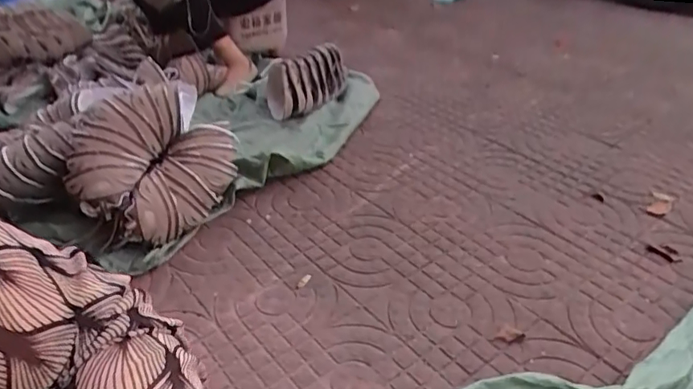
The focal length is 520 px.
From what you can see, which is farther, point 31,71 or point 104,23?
point 104,23

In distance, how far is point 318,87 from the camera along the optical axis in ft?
5.971

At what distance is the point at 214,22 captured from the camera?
203.0 centimetres

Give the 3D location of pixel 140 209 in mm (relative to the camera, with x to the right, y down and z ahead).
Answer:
(-447, 32, 1129)

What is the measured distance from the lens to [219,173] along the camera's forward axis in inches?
49.88

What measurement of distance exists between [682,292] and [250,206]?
991mm

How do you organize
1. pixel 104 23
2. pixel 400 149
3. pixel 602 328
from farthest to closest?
pixel 104 23 > pixel 400 149 > pixel 602 328

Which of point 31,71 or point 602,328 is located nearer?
point 602,328

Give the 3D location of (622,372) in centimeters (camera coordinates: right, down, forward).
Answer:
(49.0, 31.6, 92.4)

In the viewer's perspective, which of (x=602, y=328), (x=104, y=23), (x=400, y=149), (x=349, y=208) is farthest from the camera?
(x=104, y=23)

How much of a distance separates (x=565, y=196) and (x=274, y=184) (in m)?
0.762

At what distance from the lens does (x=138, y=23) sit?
220.6 cm

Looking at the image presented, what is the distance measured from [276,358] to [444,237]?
49.7 centimetres

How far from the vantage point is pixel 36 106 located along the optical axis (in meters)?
1.620

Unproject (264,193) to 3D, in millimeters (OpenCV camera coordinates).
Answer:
(-219, -3, 1384)

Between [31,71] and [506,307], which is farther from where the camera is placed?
[31,71]

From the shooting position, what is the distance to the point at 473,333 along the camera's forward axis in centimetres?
100.2

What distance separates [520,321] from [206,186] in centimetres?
76.4

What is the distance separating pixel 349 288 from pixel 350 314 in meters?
0.088

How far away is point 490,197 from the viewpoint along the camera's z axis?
1.382m

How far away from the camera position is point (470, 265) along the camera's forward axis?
115.5 centimetres

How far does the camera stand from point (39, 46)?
1766 mm

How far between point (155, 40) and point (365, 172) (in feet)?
4.027
